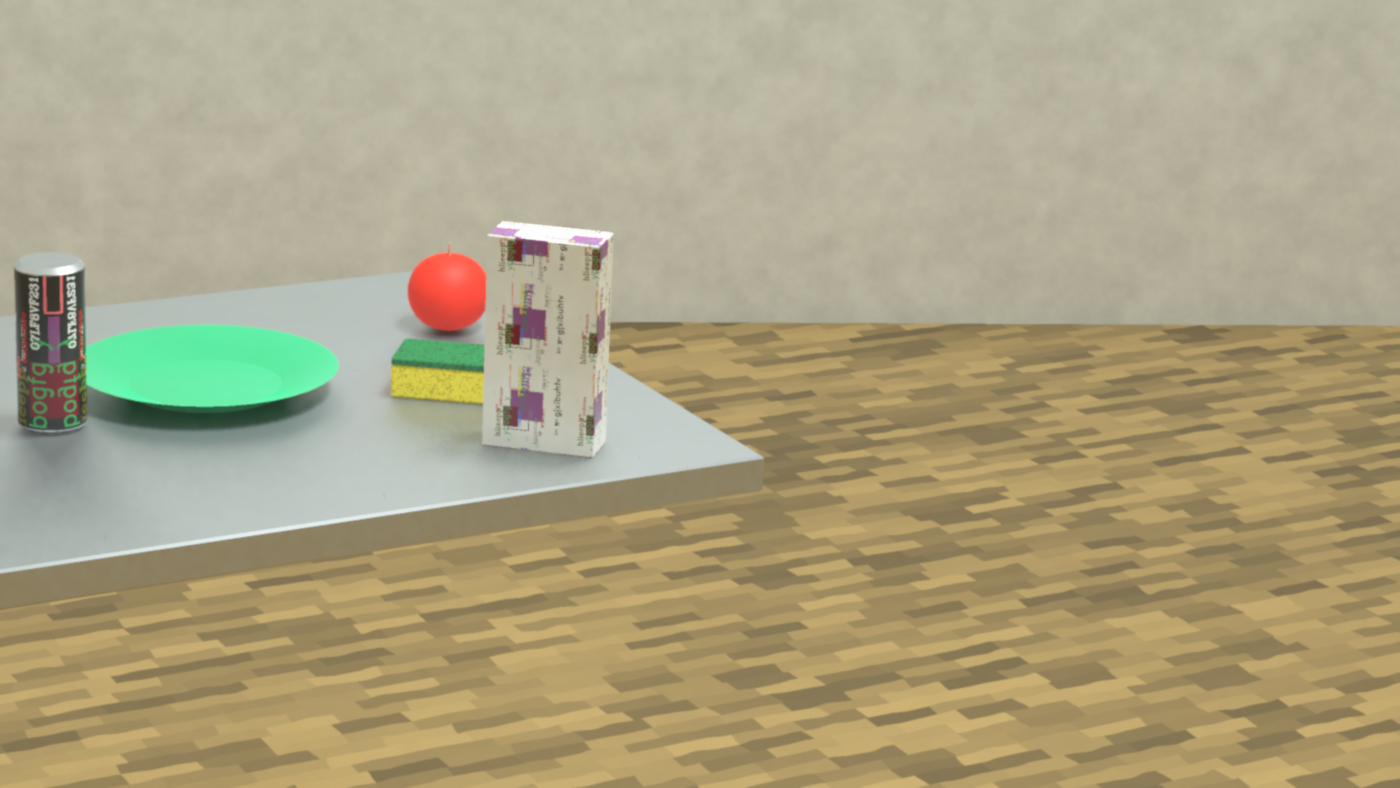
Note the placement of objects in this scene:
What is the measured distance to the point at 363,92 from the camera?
508.3 centimetres

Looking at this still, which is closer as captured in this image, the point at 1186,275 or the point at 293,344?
the point at 293,344

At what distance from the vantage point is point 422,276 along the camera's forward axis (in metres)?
2.736

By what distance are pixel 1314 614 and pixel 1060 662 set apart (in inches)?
15.92

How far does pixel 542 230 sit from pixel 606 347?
10.4cm

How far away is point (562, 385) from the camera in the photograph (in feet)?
8.060

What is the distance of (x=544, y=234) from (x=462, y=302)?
0.306 metres

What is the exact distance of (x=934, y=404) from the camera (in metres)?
4.925

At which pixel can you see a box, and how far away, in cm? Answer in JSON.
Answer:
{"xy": [547, 339], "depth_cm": 244.8}

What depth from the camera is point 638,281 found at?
5242 millimetres

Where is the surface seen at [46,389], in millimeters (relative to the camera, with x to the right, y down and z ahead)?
(-502, -3, 2448)

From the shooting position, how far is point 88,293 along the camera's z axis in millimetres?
5131

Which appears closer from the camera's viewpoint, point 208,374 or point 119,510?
point 119,510

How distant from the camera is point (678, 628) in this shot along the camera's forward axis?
4.029 m

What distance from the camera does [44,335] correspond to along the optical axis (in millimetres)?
2434

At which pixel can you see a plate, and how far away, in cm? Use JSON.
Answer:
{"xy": [207, 367], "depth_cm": 262.6}

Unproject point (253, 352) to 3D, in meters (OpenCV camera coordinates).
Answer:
(-0.371, -0.035, 2.653)

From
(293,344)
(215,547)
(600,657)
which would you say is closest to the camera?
(215,547)

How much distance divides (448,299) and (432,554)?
1540 millimetres
